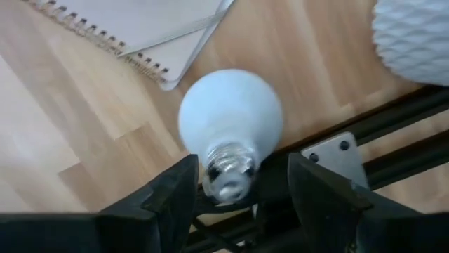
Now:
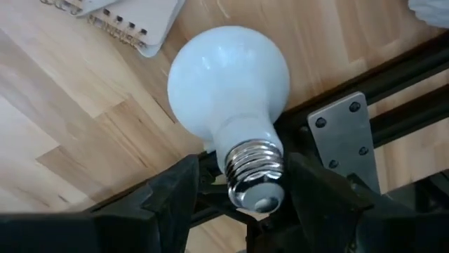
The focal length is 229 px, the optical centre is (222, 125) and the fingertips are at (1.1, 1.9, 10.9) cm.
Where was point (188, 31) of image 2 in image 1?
[200, 72]
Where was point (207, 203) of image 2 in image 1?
[205, 233]
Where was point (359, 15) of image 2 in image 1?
[344, 68]
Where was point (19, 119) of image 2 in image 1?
[54, 136]
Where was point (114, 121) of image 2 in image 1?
[130, 144]
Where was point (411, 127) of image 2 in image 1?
[404, 172]
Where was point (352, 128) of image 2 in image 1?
[343, 165]
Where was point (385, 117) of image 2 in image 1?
[378, 161]
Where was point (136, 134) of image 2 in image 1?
[147, 158]
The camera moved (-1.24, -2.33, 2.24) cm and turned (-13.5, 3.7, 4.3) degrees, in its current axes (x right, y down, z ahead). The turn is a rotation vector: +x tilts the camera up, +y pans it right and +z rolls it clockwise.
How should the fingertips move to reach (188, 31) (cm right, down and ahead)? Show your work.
In image 1: (200, 72)
Lens distortion: small
With the camera's turn undone = (200, 72) rotated by (13.5, -3.7, -4.3) degrees = (176, 13)
Disparity in y = 13 - 31 = -18 px
Pixels from centre = 13 - 125 = -112 px
Depth = (focal length * move down - pixels from centre * move ahead) / disparity = (229 * (-2.33) - (-112) * 2.24) / (-18) = (-533.57 - (-250.88)) / (-18) = -282.69 / (-18) = 15.7 cm
Right of the camera = (x - centre x) * depth / focal length = (188 - 222) * 15.7 / 229 = -2.3 cm
Down from the camera = (y - centre y) * depth / focal length = (31 - 125) * 15.7 / 229 = -6.4 cm
From the fingertips = (right, down, depth) - fingertips = (-2.3, -6.4, 15.7) - (1.1, 1.9, 10.9) = (-3.4, -8.3, 4.8) cm
Between the fingers? no
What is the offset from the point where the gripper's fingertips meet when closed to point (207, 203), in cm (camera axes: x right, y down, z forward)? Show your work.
In image 1: (205, 233)
Lens distortion: small
With the camera's turn undone = (205, 233) rotated by (13.5, -3.7, -4.3) degrees = (198, 174)
Disparity in y = 174 - 203 = -29 px
Pixels from centre = 174 - 125 = 49 px
Depth = (focal length * move down - pixels from centre * move ahead) / disparity = (229 * (-2.33) - 49 * 2.24) / (-29) = (-533.57 - 109.76) / (-29) = -643.33 / (-29) = 22.2 cm
Right of the camera = (x - centre x) * depth / focal length = (207 - 222) * 22.2 / 229 = -1.5 cm
Down from the camera = (y - centre y) * depth / focal length = (203 - 125) * 22.2 / 229 = 7.6 cm
From the fingertips = (right, down, depth) - fingertips = (-1.5, 7.6, 22.2) - (1.1, 1.9, 10.9) = (-2.6, 5.7, 11.3) cm
Between the fingers? no
